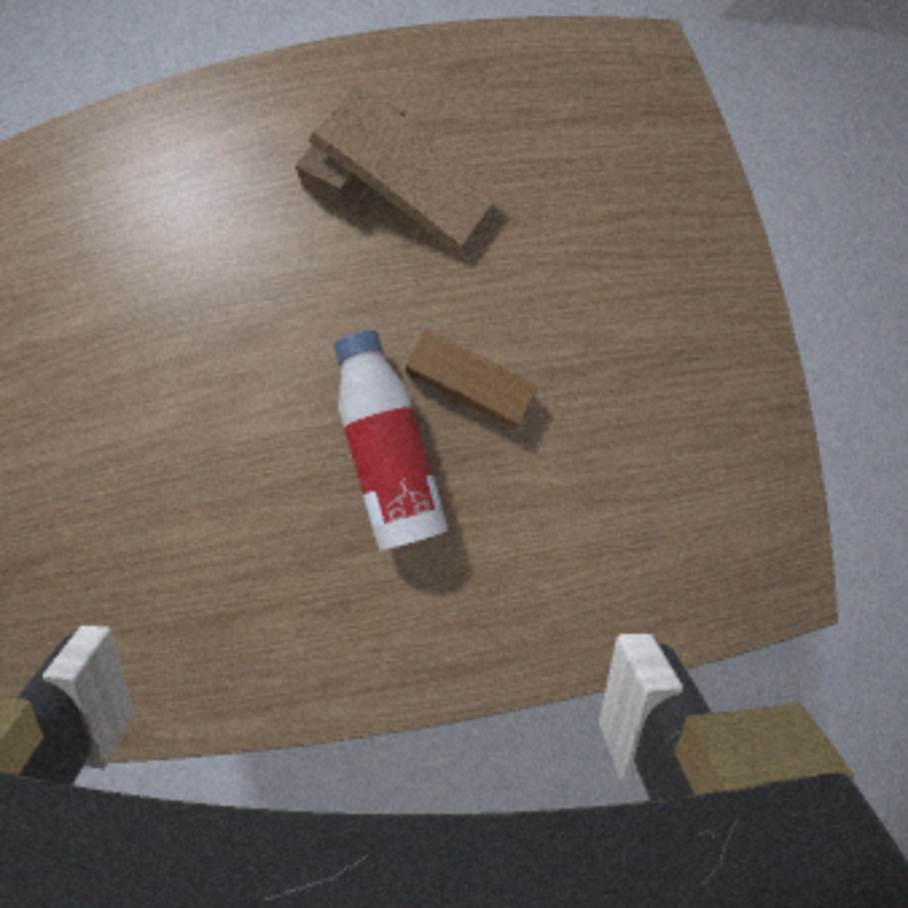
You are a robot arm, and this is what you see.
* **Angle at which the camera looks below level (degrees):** 84
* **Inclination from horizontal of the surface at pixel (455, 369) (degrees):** 1
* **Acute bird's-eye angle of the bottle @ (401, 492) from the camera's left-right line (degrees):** 74
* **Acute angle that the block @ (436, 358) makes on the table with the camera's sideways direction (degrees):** 27
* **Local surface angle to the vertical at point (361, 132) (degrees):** 66
